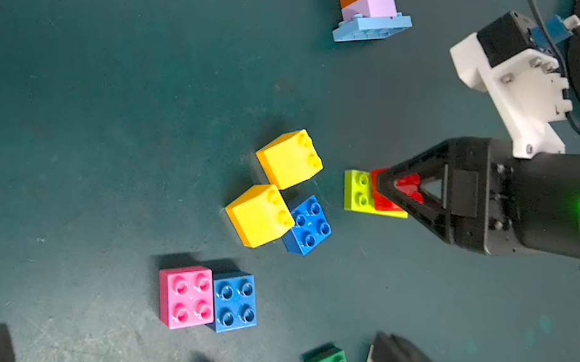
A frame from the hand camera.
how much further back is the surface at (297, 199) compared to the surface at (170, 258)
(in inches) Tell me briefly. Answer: Estimated 2 inches.
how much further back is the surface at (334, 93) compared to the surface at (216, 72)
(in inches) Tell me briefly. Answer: Estimated 3 inches.
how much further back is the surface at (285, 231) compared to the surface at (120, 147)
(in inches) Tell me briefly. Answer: Estimated 2 inches.
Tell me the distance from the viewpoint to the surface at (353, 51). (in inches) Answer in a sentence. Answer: I'd estimate 15 inches.
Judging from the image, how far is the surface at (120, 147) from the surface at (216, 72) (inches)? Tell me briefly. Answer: 4 inches
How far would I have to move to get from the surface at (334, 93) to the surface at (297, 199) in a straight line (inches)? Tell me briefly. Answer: roughly 4 inches
